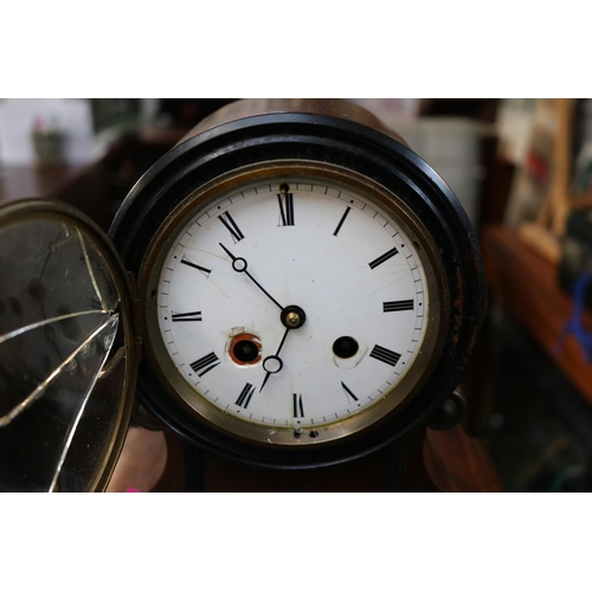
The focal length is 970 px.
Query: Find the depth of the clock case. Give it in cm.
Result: 33.6
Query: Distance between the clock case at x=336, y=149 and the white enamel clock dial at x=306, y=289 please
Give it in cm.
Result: 5.1
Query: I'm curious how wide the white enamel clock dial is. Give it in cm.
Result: 10.1
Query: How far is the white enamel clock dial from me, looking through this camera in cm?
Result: 34.7
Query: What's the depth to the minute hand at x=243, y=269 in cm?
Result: 34.4
